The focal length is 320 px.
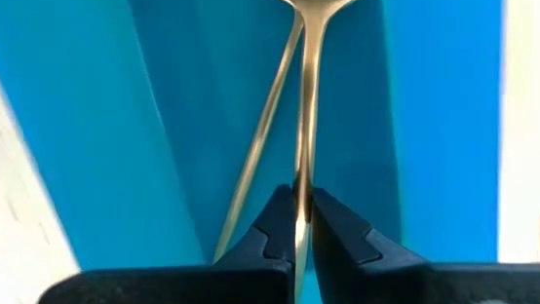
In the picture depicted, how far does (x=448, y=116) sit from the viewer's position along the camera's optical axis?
0.449 feet

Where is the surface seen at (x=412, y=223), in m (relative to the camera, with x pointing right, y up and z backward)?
(0.071, -0.036, -0.155)

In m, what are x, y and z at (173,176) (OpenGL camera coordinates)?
(-0.047, -0.012, -0.156)

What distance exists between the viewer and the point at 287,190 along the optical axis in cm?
10.0

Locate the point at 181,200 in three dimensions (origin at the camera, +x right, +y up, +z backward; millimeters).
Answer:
(-44, -25, -160)

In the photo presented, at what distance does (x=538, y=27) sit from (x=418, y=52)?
0.163 feet

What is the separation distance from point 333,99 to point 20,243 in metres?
0.19

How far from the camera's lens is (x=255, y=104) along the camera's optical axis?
14.0cm

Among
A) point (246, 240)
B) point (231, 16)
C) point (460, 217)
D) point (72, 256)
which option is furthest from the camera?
point (72, 256)

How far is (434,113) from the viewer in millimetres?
137

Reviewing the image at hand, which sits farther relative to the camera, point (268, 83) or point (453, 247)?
point (453, 247)

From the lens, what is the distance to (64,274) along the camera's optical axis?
0.19 metres

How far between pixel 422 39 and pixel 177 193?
5.19 inches

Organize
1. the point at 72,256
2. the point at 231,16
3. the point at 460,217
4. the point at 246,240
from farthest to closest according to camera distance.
the point at 72,256
the point at 460,217
the point at 231,16
the point at 246,240

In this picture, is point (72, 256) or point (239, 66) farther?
point (72, 256)

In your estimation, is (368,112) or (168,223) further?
(168,223)

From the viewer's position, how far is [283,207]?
8.5cm

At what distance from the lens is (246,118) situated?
143 mm

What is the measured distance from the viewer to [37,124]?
0.507 feet

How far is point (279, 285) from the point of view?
0.04 meters

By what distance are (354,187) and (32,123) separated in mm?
159

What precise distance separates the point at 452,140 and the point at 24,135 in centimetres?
20.5

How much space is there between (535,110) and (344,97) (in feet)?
0.28
